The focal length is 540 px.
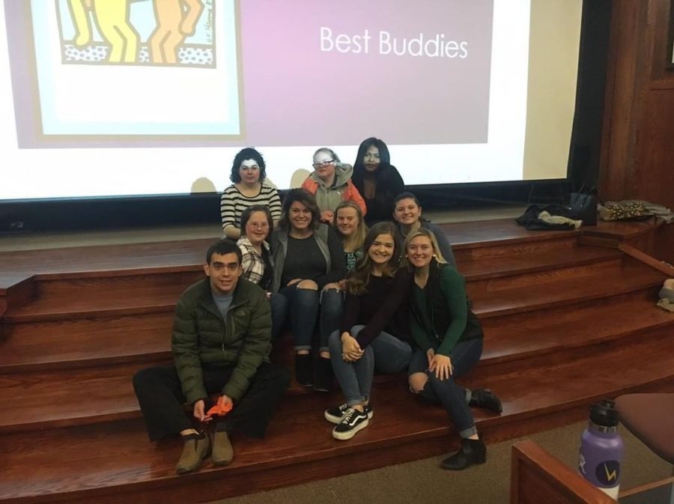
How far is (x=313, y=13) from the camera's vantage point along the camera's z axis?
142 inches

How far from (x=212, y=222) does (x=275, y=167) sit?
0.60 m

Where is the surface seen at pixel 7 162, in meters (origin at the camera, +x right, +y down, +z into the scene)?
(-1.94, -0.52, 3.20)

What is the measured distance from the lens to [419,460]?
7.22 ft

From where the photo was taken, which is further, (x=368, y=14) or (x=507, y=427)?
(x=368, y=14)

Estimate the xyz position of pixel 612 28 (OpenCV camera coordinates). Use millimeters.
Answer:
(2267, -1833, 4461)

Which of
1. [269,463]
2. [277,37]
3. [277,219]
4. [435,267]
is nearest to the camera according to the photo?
[269,463]

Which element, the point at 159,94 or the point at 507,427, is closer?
the point at 507,427

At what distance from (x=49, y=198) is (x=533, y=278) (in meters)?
3.00

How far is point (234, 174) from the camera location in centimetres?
294

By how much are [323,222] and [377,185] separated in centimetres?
62

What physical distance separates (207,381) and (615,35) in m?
4.29

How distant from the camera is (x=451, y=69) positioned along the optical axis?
4039 millimetres

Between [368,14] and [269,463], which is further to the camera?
[368,14]

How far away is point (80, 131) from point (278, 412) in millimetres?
2134

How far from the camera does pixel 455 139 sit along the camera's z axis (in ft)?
13.6

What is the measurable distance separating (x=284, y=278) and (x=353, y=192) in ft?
2.38

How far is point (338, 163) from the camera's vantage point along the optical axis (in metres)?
2.97

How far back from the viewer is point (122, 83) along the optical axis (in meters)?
3.27

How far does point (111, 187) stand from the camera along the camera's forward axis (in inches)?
134

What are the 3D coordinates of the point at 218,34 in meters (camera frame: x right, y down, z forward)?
(-0.75, -1.37, 3.43)

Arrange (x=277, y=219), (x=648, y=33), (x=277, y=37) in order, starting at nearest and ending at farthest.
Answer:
(x=277, y=219) < (x=277, y=37) < (x=648, y=33)

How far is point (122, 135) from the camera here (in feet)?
11.0
